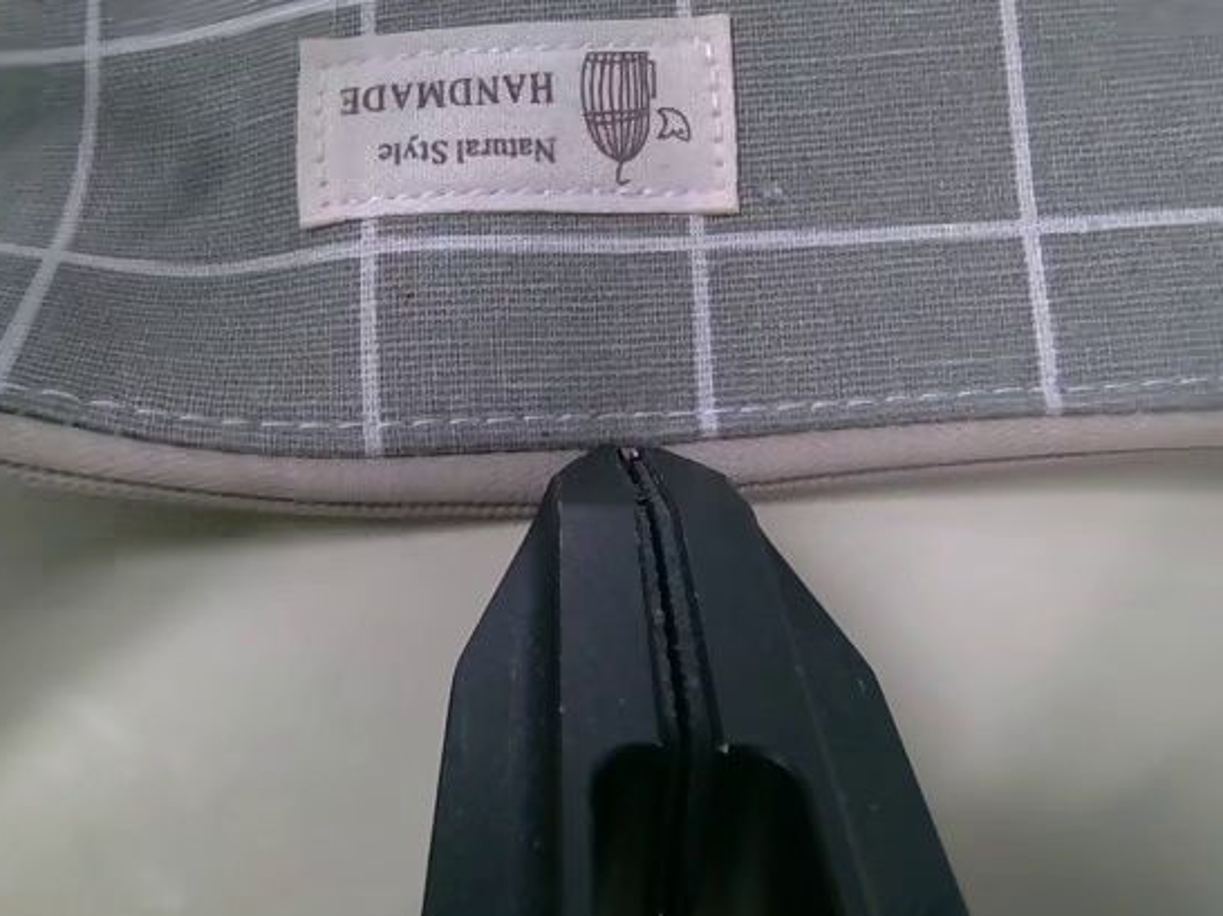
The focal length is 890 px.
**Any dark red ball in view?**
no

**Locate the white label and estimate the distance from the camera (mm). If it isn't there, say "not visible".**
(516, 119), 102 millimeters

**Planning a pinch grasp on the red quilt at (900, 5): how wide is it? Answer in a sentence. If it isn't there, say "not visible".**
not visible

